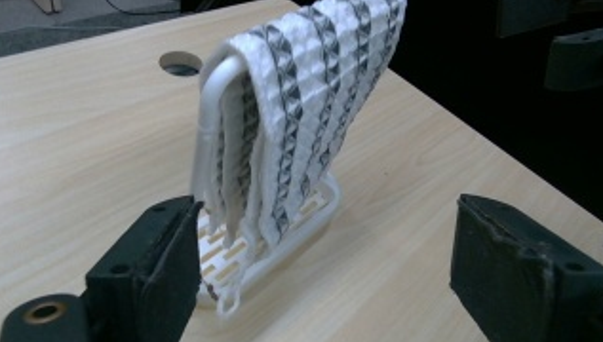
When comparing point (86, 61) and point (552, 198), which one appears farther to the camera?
point (552, 198)

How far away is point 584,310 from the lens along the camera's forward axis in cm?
6.5

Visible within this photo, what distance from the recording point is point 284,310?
0.302 m

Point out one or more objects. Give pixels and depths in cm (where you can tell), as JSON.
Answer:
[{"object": "white rack", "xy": [269, 249]}, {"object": "towel", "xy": [311, 97], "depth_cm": 19.3}]

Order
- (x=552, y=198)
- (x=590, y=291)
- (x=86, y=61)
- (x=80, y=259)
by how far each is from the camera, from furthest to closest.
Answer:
1. (x=552, y=198)
2. (x=86, y=61)
3. (x=80, y=259)
4. (x=590, y=291)

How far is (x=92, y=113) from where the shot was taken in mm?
385

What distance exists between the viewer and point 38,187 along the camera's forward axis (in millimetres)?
318

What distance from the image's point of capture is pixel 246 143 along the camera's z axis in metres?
0.195

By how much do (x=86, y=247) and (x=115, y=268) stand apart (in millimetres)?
263

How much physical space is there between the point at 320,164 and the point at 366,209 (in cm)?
13.6

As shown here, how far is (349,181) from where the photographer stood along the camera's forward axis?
41.2cm

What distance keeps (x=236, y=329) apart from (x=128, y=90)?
0.270 meters

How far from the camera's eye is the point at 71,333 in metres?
0.057

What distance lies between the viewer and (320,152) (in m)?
0.253

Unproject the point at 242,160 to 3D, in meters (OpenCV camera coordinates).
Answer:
(-0.029, -0.005, 0.201)

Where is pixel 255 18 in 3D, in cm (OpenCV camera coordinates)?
(-6.4, -21.2, 58.2)

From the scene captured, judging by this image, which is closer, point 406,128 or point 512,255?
point 512,255

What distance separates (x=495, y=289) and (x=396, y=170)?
14.53 inches
